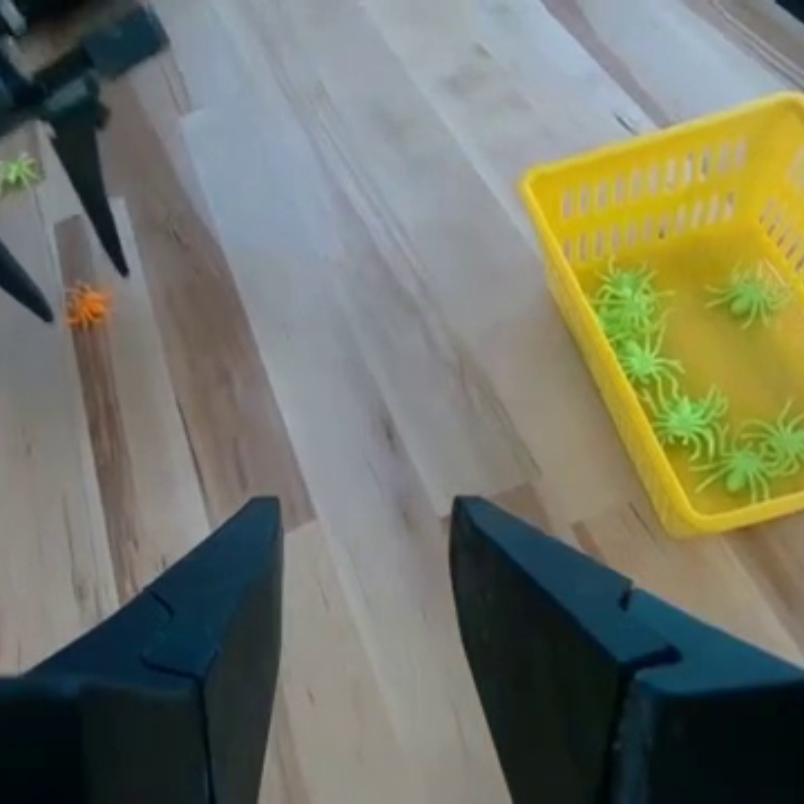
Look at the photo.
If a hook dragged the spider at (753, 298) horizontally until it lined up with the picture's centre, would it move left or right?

left

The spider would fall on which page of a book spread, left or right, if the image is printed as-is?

right

